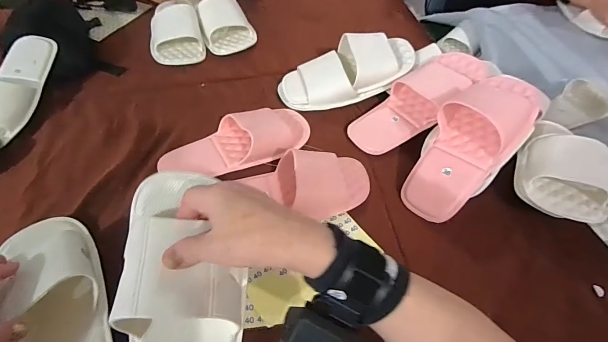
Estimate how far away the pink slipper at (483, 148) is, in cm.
45.0
